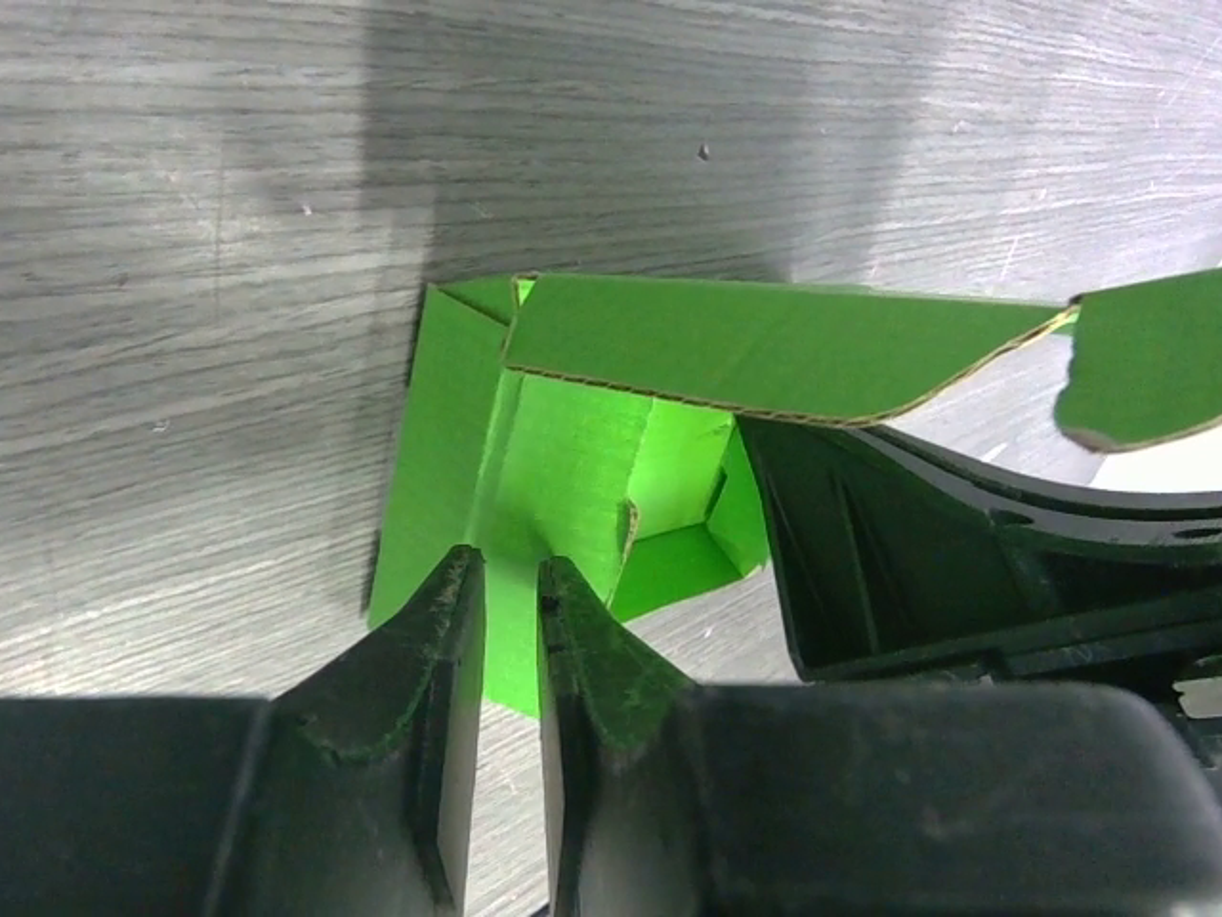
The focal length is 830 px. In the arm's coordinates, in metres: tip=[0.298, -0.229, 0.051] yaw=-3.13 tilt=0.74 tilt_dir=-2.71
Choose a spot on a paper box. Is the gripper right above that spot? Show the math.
Paper box: at (533, 467)
Spot straight below the gripper: (438, 507)
Error right in the image ≈ 0.005 m
Error up in the image ≈ 0.019 m
Image right, in the arm's axes = (cos(yaw), sin(yaw)) = (cos(-3.13), sin(-3.13)) = (-1.000, -0.012)
Image up, in the arm's axes = (-sin(yaw), cos(yaw)) = (0.012, -1.000)
Move = error right × image right + error up × image up = 0.005 × (-1.000, -0.012) + 0.019 × (0.012, -1.000) = (-0.005, -0.019) m
Goal = tip + move = (0.298, -0.229) + (-0.005, -0.019) = (0.293, -0.248) m
Distance to move = √((-0.005)² + (-0.019)²) = 0.01965 m
Lined up (within 0.02 m)? 0.01965 < 0.02, so yes
